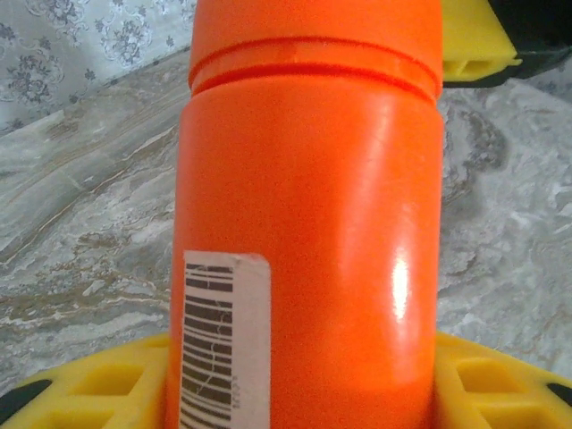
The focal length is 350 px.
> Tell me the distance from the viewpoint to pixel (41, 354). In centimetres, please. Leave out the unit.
23.0
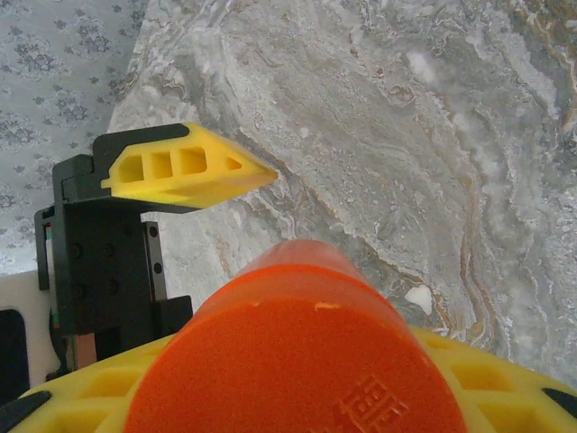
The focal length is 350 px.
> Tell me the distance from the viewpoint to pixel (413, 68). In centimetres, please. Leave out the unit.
27.9
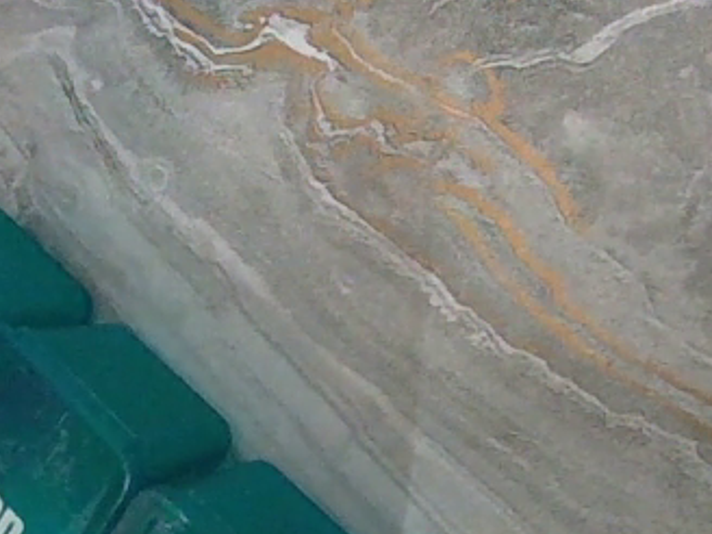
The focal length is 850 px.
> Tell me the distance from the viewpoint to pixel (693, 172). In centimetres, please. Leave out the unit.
9.1
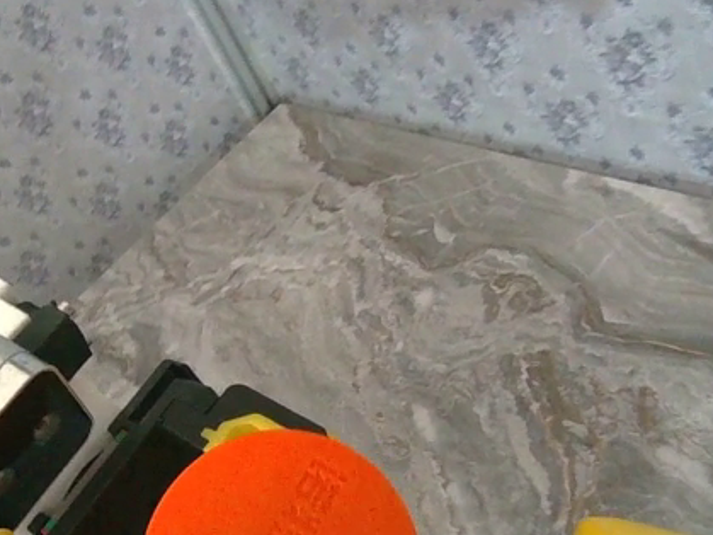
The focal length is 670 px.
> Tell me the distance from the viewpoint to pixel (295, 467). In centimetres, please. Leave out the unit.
12.0
